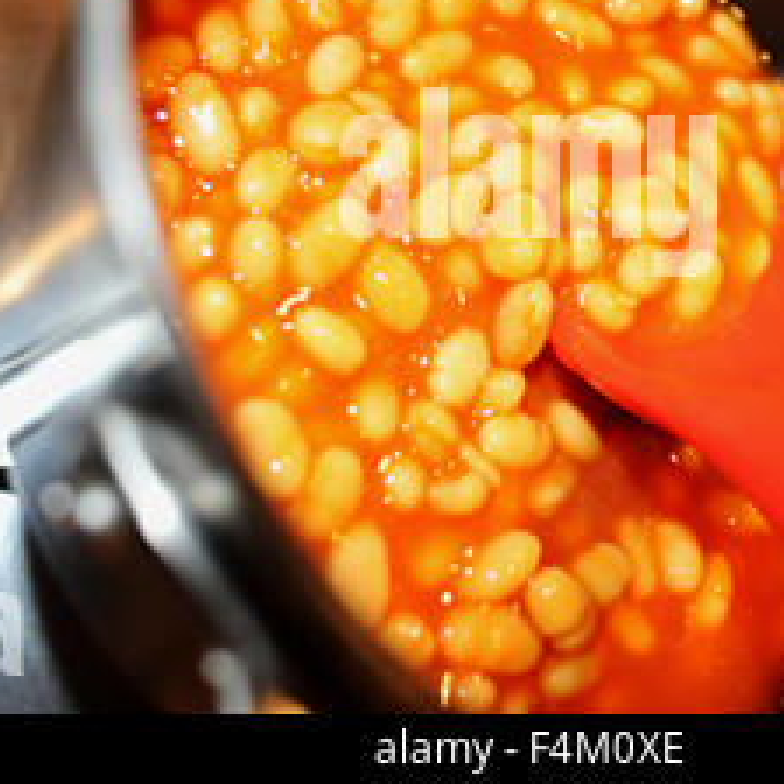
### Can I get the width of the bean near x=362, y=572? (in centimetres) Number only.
0.8

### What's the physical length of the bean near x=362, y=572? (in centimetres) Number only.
1.4

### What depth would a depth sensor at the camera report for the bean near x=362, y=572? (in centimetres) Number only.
27.9

